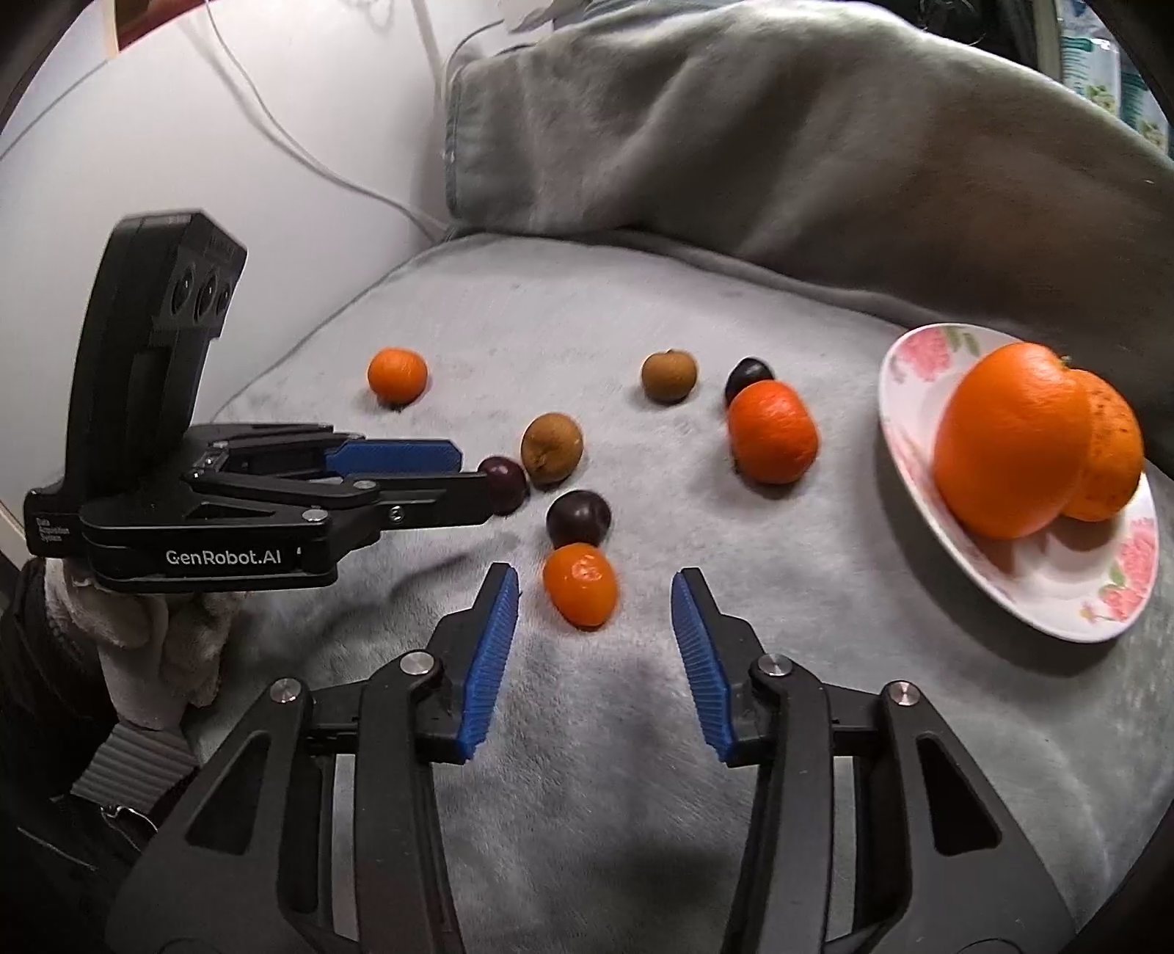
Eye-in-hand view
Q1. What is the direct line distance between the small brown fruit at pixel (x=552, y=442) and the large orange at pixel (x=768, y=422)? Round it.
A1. 9 centimetres

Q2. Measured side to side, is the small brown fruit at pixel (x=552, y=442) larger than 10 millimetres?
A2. Yes

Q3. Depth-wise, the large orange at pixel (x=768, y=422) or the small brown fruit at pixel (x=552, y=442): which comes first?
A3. The large orange

